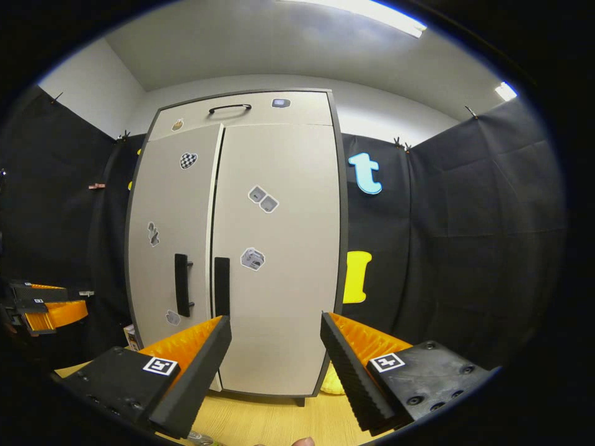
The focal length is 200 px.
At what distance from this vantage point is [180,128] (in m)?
0.402

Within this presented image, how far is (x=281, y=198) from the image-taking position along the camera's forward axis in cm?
36.3

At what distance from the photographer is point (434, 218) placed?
888 millimetres

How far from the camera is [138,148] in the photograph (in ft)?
2.765

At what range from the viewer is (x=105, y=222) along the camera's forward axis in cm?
71.4

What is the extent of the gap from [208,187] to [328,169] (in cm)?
23.4

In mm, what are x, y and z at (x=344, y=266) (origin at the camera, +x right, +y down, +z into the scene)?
(93, 94, 368)

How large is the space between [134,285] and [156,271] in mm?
104

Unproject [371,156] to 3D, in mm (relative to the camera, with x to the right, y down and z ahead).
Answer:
(470, -464, 1113)

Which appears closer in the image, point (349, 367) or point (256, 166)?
point (349, 367)

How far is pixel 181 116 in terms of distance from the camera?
407mm

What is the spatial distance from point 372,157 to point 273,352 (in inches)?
47.69

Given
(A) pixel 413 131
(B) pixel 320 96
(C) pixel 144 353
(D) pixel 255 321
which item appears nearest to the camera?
(C) pixel 144 353

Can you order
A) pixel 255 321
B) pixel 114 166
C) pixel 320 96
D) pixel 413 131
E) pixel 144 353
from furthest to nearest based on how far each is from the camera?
pixel 413 131, pixel 114 166, pixel 320 96, pixel 255 321, pixel 144 353

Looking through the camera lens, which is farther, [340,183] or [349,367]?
[340,183]

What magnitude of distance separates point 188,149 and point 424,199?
1157 mm

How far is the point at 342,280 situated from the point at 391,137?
4.529 feet

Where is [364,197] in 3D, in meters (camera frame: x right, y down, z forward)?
(0.373, -0.157, 1.055)

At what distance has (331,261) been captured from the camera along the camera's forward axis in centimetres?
36.3

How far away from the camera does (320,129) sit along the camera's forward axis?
0.401 m

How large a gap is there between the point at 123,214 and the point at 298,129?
1.036m

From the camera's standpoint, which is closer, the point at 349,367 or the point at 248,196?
the point at 349,367

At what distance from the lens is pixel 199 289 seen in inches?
11.43
